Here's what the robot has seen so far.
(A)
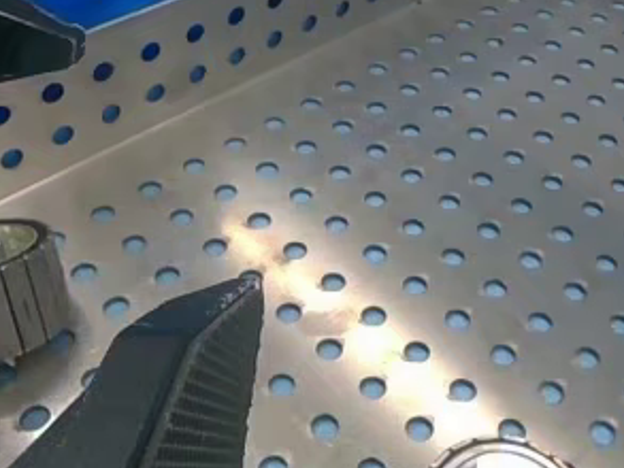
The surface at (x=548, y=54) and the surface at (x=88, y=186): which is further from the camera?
That would be the surface at (x=548, y=54).
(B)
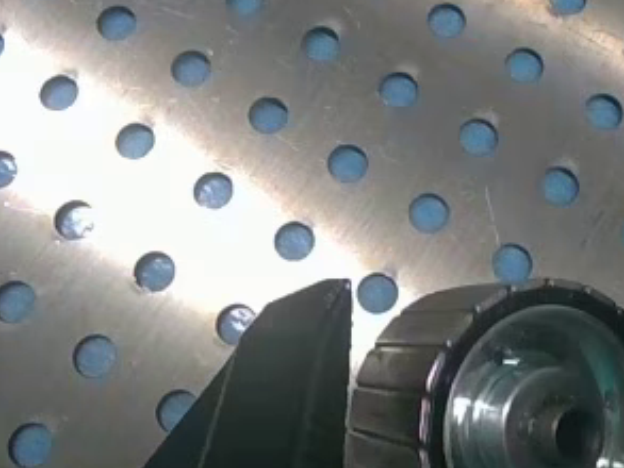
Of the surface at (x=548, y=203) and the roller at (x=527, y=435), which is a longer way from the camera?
The surface at (x=548, y=203) lies farther out.
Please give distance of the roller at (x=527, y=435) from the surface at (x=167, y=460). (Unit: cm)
Roughly 4.3 cm in a straight line.
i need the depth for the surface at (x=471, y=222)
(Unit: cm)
Close to 14.9 cm.
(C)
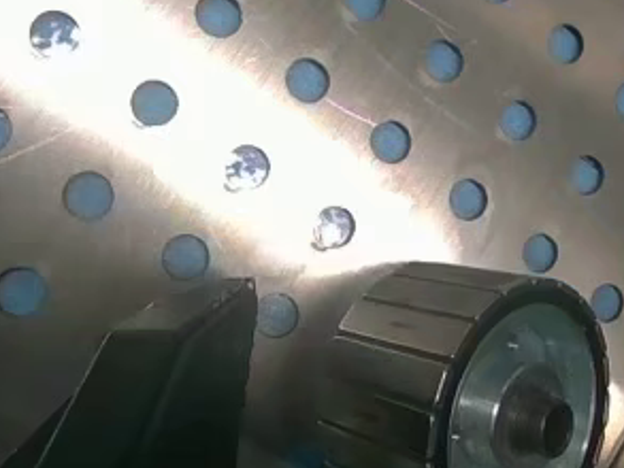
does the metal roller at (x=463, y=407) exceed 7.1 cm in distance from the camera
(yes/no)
Yes
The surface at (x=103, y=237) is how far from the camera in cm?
The depth is 11.9 cm.
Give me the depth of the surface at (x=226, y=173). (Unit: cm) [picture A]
Approximately 26.9 cm.
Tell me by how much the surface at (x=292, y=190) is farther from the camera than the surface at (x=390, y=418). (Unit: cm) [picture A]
5.4 cm, approximately.
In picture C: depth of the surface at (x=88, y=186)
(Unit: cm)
It's 11.9 cm away.
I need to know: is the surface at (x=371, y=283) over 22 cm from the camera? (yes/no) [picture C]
No
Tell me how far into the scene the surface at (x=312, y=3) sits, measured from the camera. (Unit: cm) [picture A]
Roughly 30.1 cm from the viewpoint.
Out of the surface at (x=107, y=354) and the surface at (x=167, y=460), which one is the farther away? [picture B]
The surface at (x=107, y=354), I'd say.
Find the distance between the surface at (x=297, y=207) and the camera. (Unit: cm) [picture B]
14.9 cm from the camera.
